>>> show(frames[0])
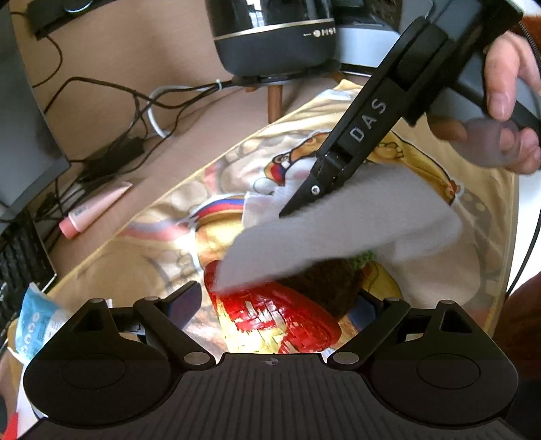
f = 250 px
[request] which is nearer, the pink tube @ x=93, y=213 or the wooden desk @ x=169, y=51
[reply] The pink tube
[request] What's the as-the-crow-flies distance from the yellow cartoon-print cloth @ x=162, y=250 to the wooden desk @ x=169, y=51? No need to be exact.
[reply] 397 millimeters
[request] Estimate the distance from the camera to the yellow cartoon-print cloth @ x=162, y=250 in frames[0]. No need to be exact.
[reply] 219 millimeters
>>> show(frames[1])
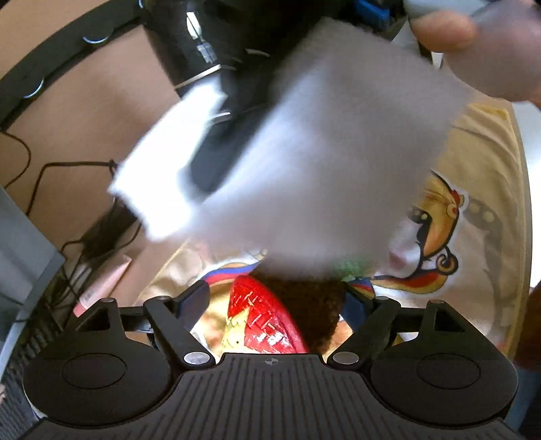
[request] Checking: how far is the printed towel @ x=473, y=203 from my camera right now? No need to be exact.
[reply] 169 millimeters
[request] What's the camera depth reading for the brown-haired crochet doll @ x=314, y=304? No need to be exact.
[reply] 115 millimeters
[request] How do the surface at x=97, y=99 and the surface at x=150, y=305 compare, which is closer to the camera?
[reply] The surface at x=150, y=305
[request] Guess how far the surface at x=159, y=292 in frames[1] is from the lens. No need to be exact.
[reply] 253 millimeters
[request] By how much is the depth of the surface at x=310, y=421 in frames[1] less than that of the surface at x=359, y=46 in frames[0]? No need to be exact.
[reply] 348 millimeters
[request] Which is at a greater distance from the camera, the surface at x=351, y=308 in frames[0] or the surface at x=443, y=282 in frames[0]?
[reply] The surface at x=443, y=282 in frames[0]
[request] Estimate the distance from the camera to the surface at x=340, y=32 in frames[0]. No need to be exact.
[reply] 392 millimeters
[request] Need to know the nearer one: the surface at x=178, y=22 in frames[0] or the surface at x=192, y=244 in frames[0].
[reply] The surface at x=192, y=244 in frames[0]
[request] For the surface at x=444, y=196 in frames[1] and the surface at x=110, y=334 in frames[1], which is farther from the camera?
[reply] The surface at x=444, y=196 in frames[1]
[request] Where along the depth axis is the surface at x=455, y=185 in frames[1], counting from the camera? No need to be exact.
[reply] 190 millimeters
